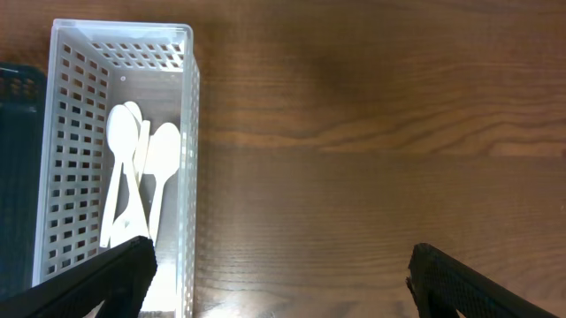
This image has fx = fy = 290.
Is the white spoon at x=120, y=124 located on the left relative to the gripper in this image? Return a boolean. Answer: true
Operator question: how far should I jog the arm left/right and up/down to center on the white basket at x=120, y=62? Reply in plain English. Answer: 18.4 cm to the left and 3.5 cm up, then it's aligned.
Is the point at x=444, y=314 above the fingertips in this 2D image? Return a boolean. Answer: False.
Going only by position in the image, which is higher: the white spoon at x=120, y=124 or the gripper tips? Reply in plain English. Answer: The white spoon at x=120, y=124 is higher in the image.
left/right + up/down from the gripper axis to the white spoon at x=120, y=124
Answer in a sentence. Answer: To line the gripper up with the white spoon at x=120, y=124 in its own frame, it should move 18.5 cm to the left and 3.1 cm down.
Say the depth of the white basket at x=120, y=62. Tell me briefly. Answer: Roughly 32.5 cm from the viewpoint.
